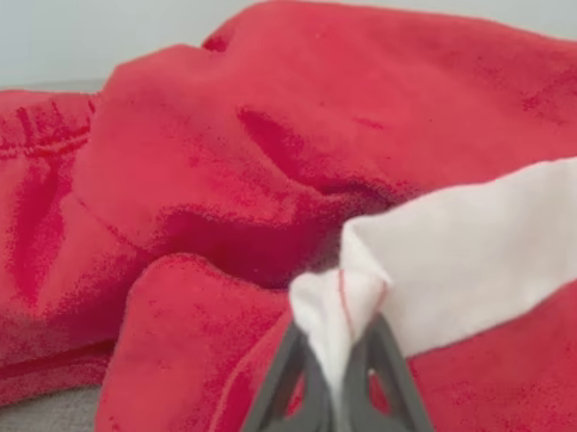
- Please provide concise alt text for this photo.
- A gripper pinches the white edge of a crumpled piece of red fabric.
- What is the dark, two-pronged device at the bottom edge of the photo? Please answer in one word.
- Gripper
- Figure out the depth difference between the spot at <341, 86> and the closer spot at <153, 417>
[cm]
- That's about 2.9 cm.
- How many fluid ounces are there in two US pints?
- There are 32 US fluid ounces in two US pints.
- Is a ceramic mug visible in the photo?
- No, there is no ceramic mug in view.
